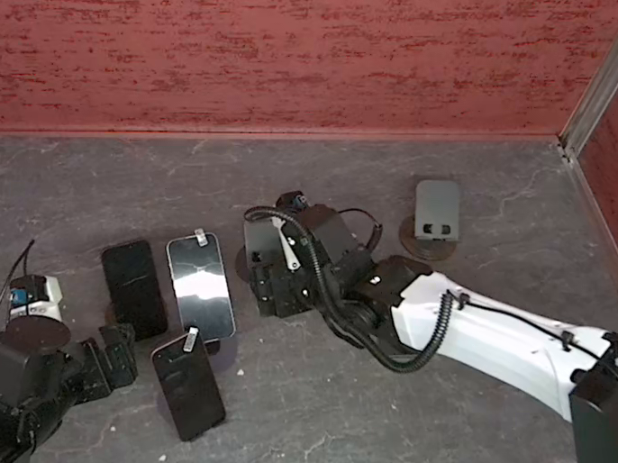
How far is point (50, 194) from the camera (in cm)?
115.4
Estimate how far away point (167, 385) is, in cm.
81.5
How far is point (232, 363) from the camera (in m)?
0.946
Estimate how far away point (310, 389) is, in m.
0.926
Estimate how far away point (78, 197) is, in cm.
114.1
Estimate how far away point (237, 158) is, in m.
1.208
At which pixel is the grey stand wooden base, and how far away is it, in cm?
(437, 200), 103.8 cm
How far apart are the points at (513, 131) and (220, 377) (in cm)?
75.6
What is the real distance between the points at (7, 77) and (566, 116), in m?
1.037
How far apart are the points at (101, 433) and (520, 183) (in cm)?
83.0
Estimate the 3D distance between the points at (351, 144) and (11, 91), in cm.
63.8
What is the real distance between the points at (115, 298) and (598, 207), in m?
0.894
